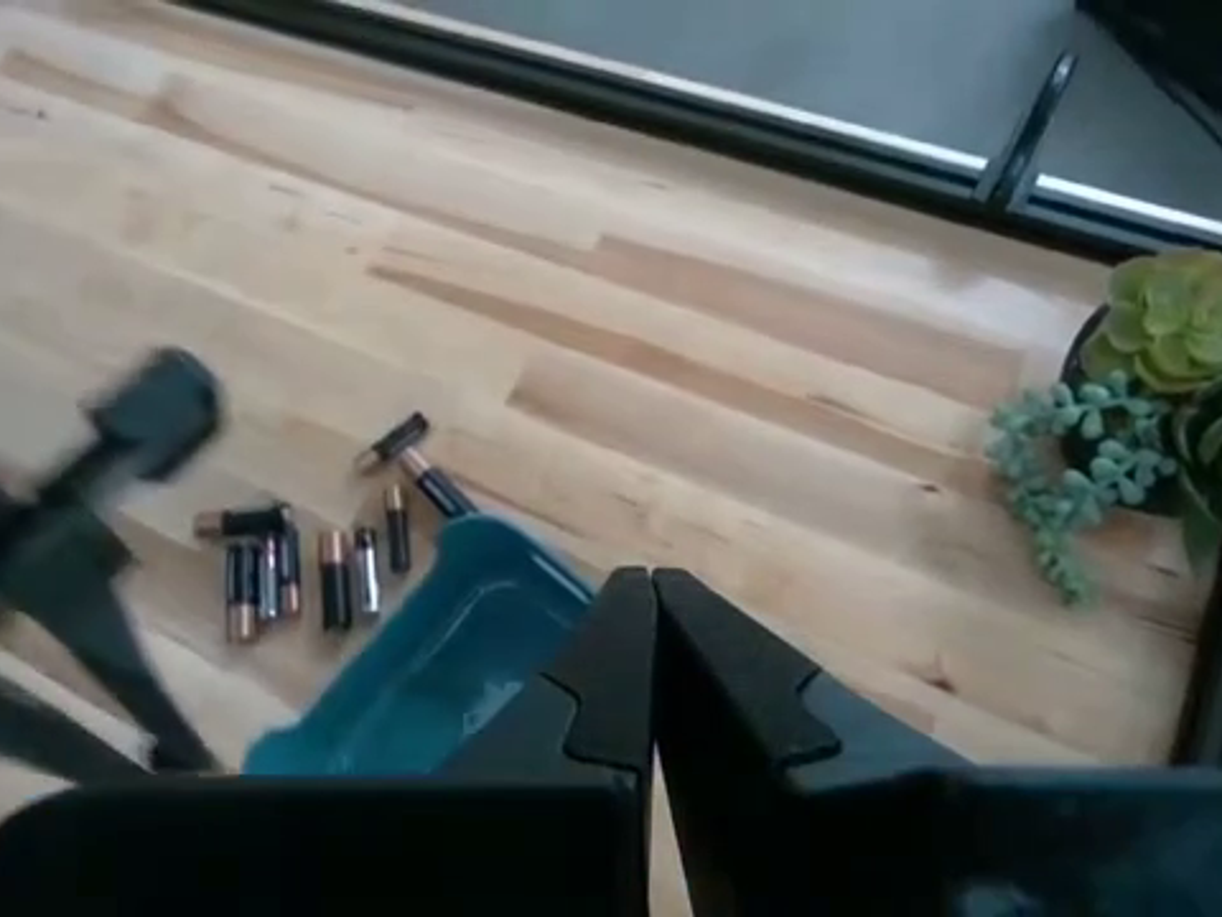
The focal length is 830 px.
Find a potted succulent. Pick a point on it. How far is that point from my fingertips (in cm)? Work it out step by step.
Where the fingertips would meet: pixel (660, 602), depth ≈ 10.9 cm
Potted succulent: pixel (1202, 421), depth ≈ 30.4 cm
Ahead = object depth - fingertip depth = 30.4 - 10.9 = 19.5 cm
Right of the fingertips ≈ 22.0 cm
Down from the fingertips ≈ -3.3 cm
Straight-line distance = √(ahead² + right² + down²) = √(19.5² + 22.0² + (-3.3)²) = 29.6 cm
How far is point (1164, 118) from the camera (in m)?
1.402
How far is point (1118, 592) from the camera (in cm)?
36.2
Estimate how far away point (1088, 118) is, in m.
1.423
